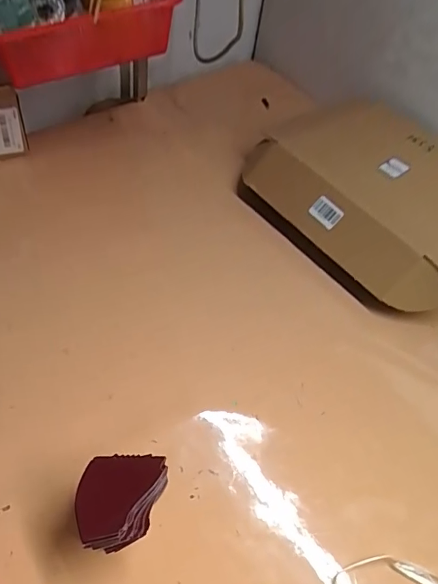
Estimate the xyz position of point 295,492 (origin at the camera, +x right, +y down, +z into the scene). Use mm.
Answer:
(93, 245, 508)

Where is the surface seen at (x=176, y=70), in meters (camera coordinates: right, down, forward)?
(-0.115, -0.510, 1.240)

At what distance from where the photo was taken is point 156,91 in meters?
1.09

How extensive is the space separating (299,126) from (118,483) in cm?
77.1

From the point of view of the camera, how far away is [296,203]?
802mm

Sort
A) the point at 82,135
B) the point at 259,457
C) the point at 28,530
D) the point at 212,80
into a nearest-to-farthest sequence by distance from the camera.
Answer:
the point at 28,530
the point at 259,457
the point at 82,135
the point at 212,80

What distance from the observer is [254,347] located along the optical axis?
65.5 centimetres

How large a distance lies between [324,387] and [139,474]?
304 mm

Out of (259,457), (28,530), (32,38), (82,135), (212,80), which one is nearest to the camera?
(28,530)

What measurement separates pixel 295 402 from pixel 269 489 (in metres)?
0.13

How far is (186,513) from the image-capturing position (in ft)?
1.53

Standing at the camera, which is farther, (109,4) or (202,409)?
(109,4)

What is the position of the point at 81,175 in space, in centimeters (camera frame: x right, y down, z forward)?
(-26.5, -20.5, 89.5)

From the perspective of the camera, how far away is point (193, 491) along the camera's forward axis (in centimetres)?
48.7

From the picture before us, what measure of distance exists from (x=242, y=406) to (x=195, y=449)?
0.289 feet

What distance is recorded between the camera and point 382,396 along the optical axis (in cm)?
62.6

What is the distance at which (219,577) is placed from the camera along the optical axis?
422 mm

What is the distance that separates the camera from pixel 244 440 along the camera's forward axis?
54.3 cm

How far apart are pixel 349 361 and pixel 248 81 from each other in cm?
77.1

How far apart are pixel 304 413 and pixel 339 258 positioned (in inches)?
10.95

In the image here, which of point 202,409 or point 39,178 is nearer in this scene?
point 202,409

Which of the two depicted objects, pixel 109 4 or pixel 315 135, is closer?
pixel 109 4

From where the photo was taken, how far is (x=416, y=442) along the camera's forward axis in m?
0.59
